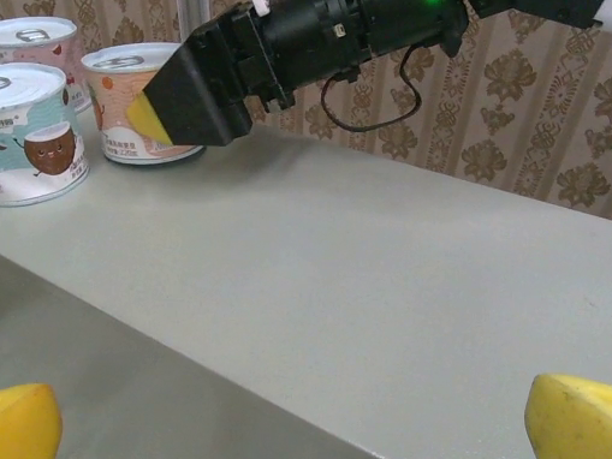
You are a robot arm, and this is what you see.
Distance of the surface at <385, 107> from the lens, in inches?
30.5 inches
What distance separates the surface at <416, 266> from the camera, in inches?
9.8 inches
For this image, is the surface at <259, 127> less than 8.8 inches away from the camera? Answer yes or no.
No
What's the distance to the surface at <179, 240> from the camera position, in inches?
10.1 inches
Check: the surface at <158, 275> nearer than 18 inches to camera? Answer yes or no.
Yes
How far off is the surface at <393, 49> from whoever took this picture, in inches?
10.9 inches
Could you estimate how far the surface at <247, 388> is from the camera, in inches?
7.3 inches
The surface at <158, 275> from the surface at <247, 388>, distance, in inches?
3.2 inches
